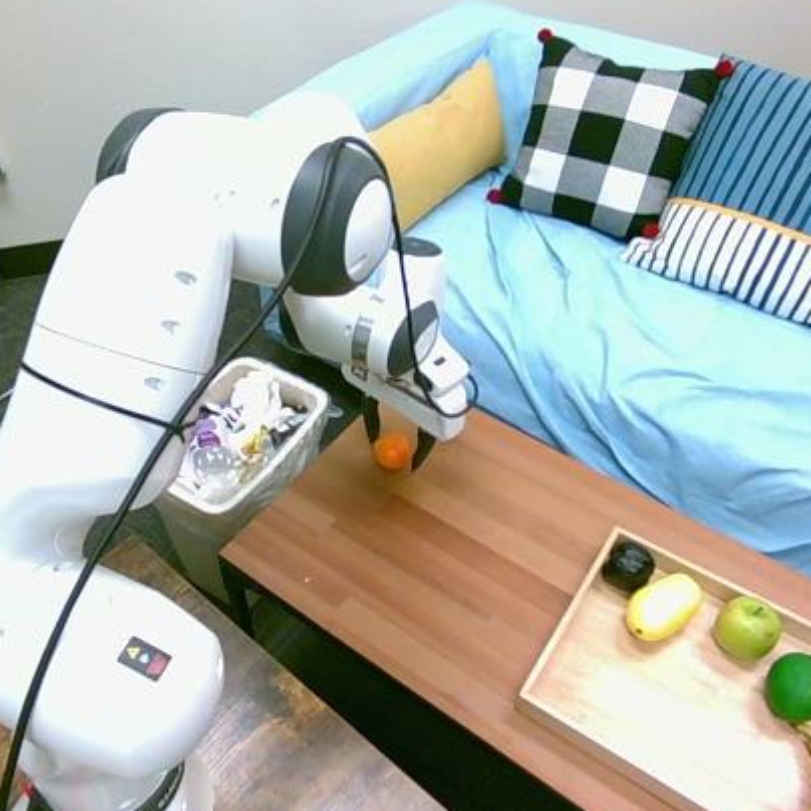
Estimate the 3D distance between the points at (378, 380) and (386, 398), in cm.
2.8
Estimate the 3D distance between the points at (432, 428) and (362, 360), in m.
0.19
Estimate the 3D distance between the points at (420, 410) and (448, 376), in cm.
7.6
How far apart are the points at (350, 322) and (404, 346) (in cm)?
6.9
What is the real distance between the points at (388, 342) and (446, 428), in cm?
19.5
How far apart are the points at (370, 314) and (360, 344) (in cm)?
3.6
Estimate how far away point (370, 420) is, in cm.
118.6
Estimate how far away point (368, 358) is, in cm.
92.6
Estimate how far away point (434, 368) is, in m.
1.02
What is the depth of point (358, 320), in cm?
91.8
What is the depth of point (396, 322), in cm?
90.6
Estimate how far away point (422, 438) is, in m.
1.11
